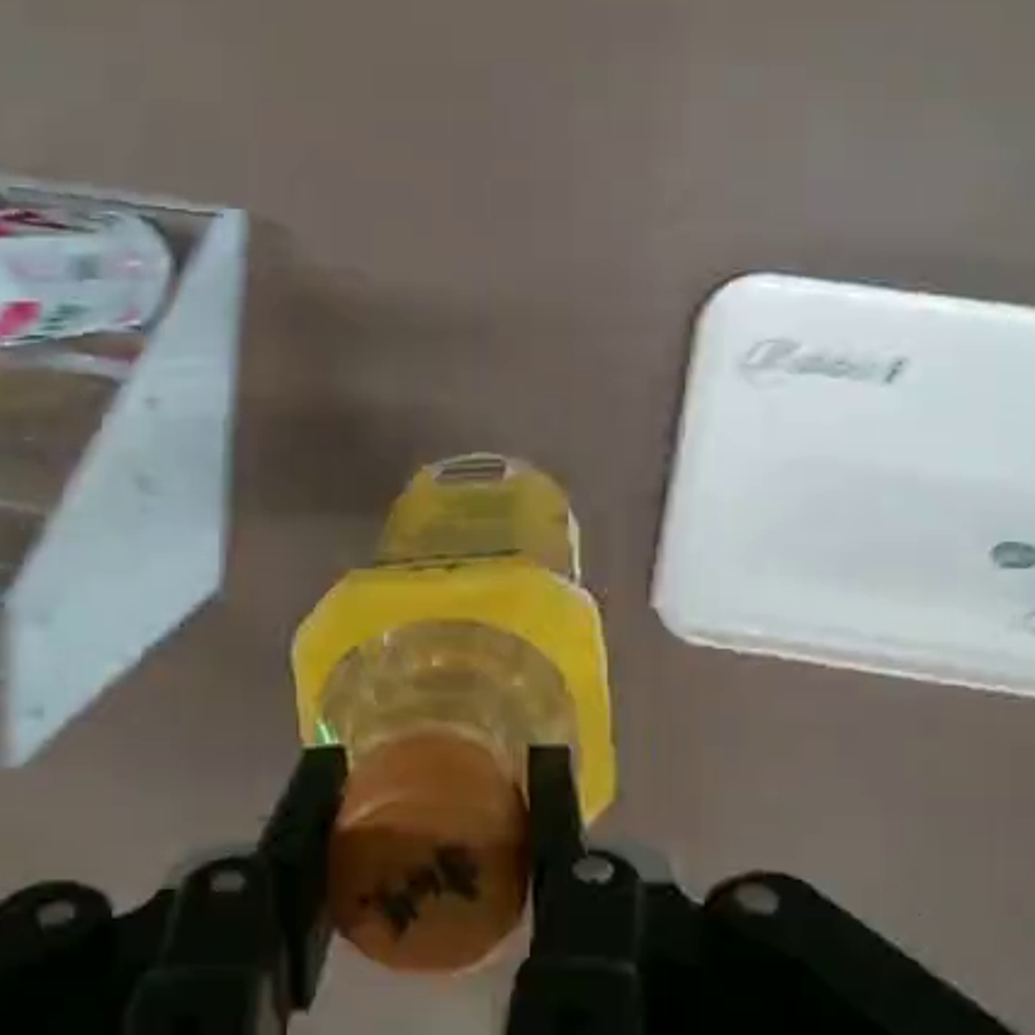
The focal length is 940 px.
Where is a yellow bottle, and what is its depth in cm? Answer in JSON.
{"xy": [450, 657], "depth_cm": 17.2}
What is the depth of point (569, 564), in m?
0.264
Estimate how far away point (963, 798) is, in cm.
57.6
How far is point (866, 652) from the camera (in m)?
0.561
